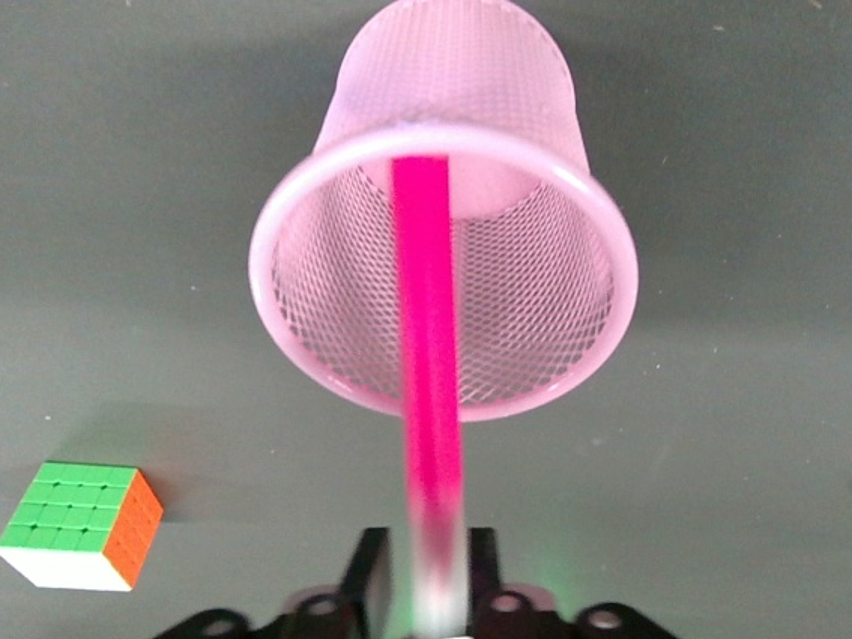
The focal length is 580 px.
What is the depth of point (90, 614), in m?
0.594
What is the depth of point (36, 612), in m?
0.592
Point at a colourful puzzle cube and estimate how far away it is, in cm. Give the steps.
Pixel: (81, 526)
Edge pixels: (74, 587), (83, 464)
Size in the image = √((83 − 74)² + (587 − 464)²) = 123 px
Real size ≈ 7.9 cm
Depth = focal length × real size ÷ size in the image = 580 × 7.9 ÷ 123 = 37.3 cm
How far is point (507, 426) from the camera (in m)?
0.334
